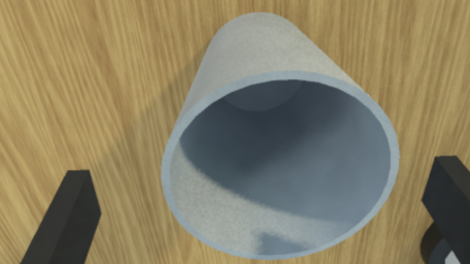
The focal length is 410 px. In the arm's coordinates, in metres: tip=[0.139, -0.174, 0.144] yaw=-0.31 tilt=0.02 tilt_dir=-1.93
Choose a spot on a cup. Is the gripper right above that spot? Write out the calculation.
Cup: pixel (275, 146)
Going straight down, the gripper lands at: (243, 44)
Error right in the image ≈ 0.016 m
Error up in the image ≈ -0.045 m
Image right, in the arm's axes = (cos(yaw), sin(yaw)) = (cos(-0.31), sin(-0.31)) = (0.952, -0.305)
Image up, in the arm's axes = (-sin(yaw), cos(yaw)) = (0.305, 0.952)
Move = error right · image right + error up · image up = 0.016 · (0.952, -0.305) + (-0.045) · (0.305, 0.952) = (0.002, -0.048) m
Target = tip + move = (0.139, -0.174) + (0.002, -0.048) = (0.141, -0.222) m
Length of the move = √(0.002² + (-0.048)²) = 0.048 m
Lined up (within 0.02 m)? 0.048 ≥ 0.02, so no
